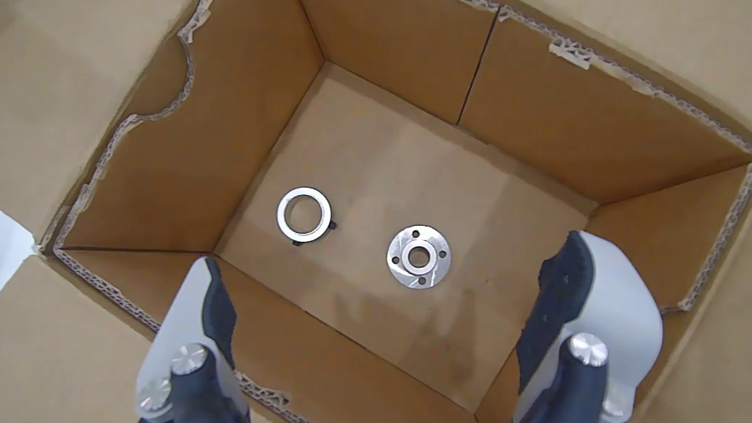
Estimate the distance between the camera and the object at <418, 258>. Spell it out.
Thirty-one centimetres
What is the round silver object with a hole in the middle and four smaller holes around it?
It looks like a metal flange.
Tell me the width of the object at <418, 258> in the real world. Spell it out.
Six centimetres
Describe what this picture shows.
Two round metal parts lie at the bottom of an open cardboard box, with two gripper fingers reaching in from the lower edge.
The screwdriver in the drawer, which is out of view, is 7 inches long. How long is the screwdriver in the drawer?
7 inches
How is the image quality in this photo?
Slightly soft and grainy, but clear enough.
